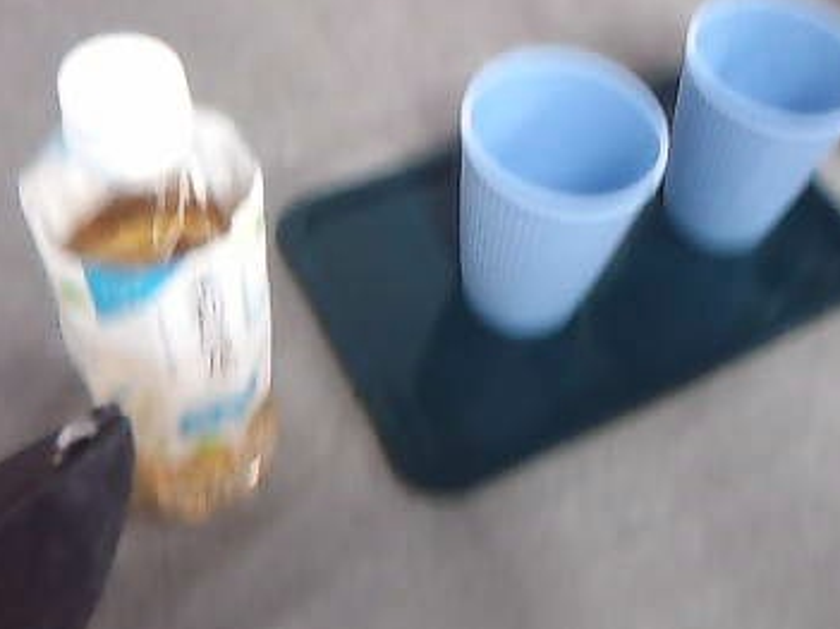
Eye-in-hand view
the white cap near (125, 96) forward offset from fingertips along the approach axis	162 millimetres.
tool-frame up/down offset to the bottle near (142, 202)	Down: 42 millimetres.
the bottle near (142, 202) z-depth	299 millimetres.
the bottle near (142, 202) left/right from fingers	Left: 110 millimetres.
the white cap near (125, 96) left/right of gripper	Left.
